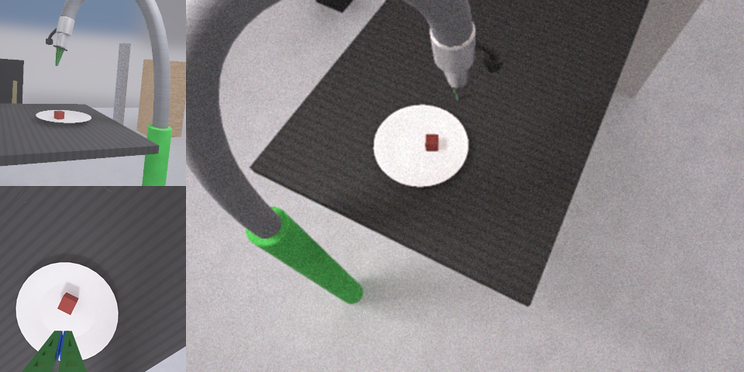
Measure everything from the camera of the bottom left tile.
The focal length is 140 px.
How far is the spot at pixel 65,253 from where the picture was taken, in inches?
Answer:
Depth: 11.9 inches.
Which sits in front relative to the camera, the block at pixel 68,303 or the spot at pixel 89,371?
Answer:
The nearer one is the block at pixel 68,303.
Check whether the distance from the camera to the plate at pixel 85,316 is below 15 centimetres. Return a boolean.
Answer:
False
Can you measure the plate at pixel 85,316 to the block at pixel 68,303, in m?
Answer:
About 0.061 metres apart.
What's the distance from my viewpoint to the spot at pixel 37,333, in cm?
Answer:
Close to 31.6 centimetres.
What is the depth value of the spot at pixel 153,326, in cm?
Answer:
Close to 32.1 centimetres.
